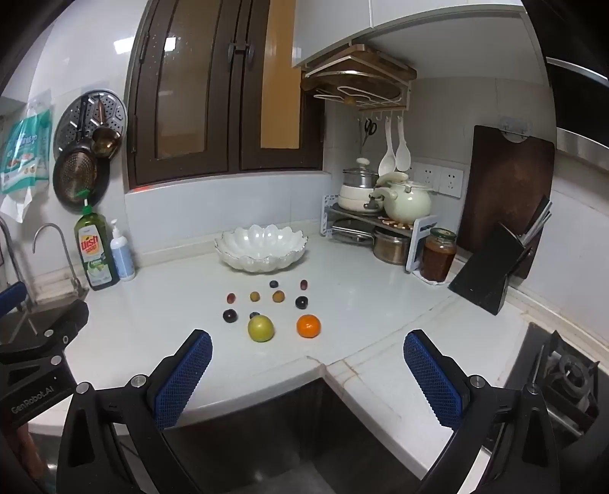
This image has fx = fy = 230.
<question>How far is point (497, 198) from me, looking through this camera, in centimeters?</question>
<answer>48.7 centimeters from the camera.</answer>
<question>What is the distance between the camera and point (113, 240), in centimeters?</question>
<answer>Its depth is about 50.7 centimeters.</answer>
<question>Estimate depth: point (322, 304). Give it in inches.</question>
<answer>Approximately 20.8 inches.</answer>
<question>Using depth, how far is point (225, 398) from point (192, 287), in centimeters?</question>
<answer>35.6 centimeters</answer>
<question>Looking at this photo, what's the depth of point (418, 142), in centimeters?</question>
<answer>Roughly 69.1 centimeters.</answer>
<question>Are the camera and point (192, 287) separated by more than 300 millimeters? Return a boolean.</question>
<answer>True</answer>
